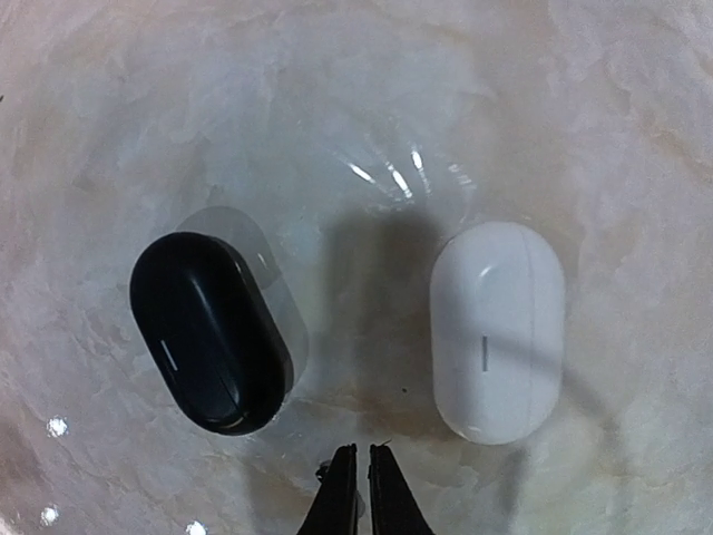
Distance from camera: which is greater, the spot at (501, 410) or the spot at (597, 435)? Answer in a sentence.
The spot at (597, 435) lies farther out.
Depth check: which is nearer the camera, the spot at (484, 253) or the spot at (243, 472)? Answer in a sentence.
I'd say the spot at (484, 253).
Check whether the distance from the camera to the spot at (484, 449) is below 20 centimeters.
yes
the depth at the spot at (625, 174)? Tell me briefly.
Somewhere near 10.9 centimeters.
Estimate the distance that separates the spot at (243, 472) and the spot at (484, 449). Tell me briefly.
Somewhere around 9.2 centimeters.
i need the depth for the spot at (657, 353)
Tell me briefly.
Estimated at 11.3 centimeters.
